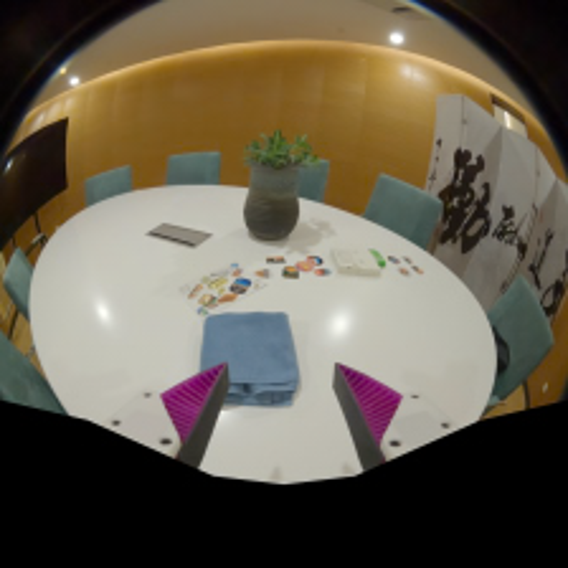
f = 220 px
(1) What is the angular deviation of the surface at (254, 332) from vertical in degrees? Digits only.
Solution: 82
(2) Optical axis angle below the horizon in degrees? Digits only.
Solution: 39
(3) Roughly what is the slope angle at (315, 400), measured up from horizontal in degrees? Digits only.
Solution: 0
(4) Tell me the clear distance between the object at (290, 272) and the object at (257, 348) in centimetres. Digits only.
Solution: 20
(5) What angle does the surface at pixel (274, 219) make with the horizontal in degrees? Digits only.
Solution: 85
